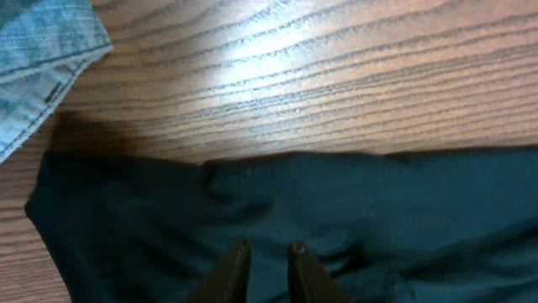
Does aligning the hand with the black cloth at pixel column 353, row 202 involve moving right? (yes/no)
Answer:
yes
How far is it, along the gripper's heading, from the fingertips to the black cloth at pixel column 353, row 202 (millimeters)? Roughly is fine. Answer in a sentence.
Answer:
The forward offset of the black cloth at pixel column 353, row 202 from the gripper's fingertips along the approach axis is 94 mm.
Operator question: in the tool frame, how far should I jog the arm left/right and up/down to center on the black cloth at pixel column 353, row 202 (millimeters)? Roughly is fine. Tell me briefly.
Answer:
Shift 62 mm right and 49 mm down.
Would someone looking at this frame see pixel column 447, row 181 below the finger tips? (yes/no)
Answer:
No.
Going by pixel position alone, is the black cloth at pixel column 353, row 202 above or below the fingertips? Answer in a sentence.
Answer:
The black cloth at pixel column 353, row 202 appears above the fingertips in the shot.
